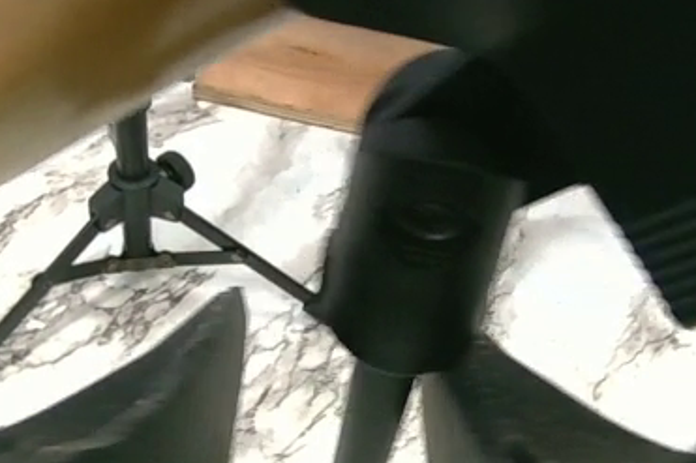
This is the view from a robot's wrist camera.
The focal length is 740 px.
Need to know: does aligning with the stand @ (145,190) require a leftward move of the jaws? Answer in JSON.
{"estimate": true}

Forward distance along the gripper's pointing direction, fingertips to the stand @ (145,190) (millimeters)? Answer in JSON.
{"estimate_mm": 146}

